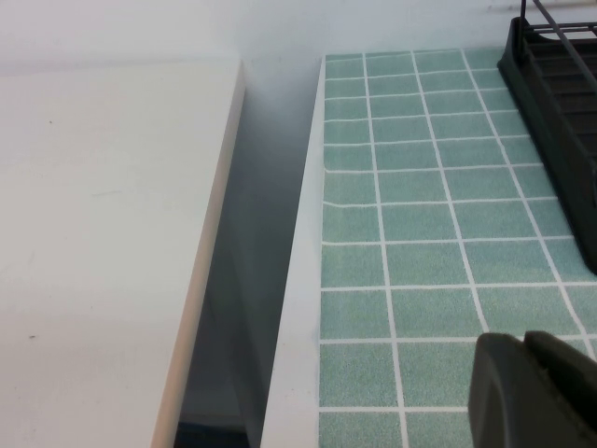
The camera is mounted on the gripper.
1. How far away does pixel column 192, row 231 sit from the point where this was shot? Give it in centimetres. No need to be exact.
39 centimetres
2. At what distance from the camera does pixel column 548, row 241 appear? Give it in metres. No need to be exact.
0.36 metres
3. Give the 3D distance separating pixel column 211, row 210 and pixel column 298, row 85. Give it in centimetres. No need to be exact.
24 centimetres
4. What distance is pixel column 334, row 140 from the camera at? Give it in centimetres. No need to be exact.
46 centimetres
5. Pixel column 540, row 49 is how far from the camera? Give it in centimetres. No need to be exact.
49 centimetres
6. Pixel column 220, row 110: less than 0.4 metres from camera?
No
